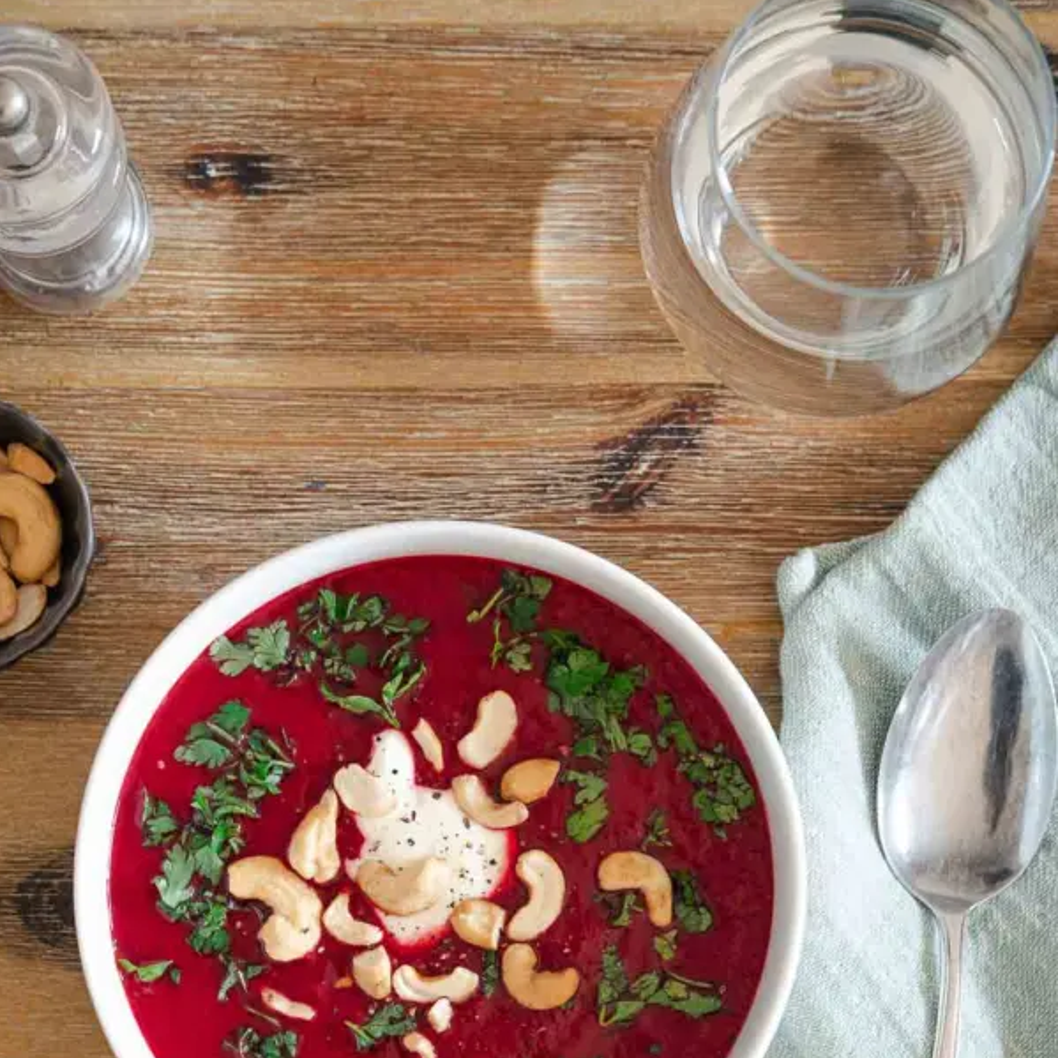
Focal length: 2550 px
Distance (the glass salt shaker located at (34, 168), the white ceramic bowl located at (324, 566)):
10.1 cm
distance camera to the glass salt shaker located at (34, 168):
52.8 cm
